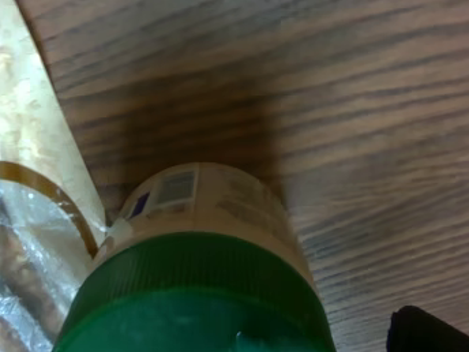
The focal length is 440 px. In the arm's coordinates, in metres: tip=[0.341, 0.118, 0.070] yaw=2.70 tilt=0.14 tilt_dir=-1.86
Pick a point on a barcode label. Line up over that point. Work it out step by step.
Barcode label: at (176, 186)
Where the gripper would land: (188, 327)
Gap right in the picture ≈ -0.005 m
Gap up in the picture ≈ 0.015 m
Picture right, in the arm's axes = (cos(yaw), sin(yaw)) = (cos(2.70), sin(2.70)) = (-0.904, 0.427)
Picture up, in the arm's axes = (-sin(yaw), cos(yaw)) = (-0.427, -0.904)
Move = gap right · picture right + gap up · picture up = -0.005 · (-0.904, 0.427) + 0.015 · (-0.427, -0.904) = (-0.002, -0.016) m
Target = tip + move = (0.341, 0.118) + (-0.002, -0.016) = (0.339, 0.102) m
Distance to move = √((-0.002)² + (-0.016)²) = 0.016 m
Lined up before moving (within 0.02 m)? 0.016 < 0.02, so yes
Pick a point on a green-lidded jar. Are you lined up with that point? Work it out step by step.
Green-lidded jar: at (195, 336)
Where the gripper would land: (188, 327)
Gap right in the picture ≈ 0.002 m
Gap up in the picture ≈ 0.008 m, after correcting for the viewing angle (in raw pixels, the point is below the landing spot)
Picture right, in the arm's axes = (cos(yaw), sin(yaw)) = (cos(2.70), sin(2.70)) = (-0.904, 0.427)
Picture up, in the arm's axes = (-sin(yaw), cos(yaw)) = (-0.427, -0.904)
Move = gap right · picture right + gap up · picture up = 0.002 · (-0.904, 0.427) + 0.008 · (-0.427, -0.904) = (-0.005, -0.006) m
Target = tip + move = (0.341, 0.118) + (-0.005, -0.006) = (0.336, 0.112) m
Distance to move = √((-0.005)² + (-0.006)²) = 0.008 m
Lined up (within 0.02 m)? 0.008 < 0.02, so yes
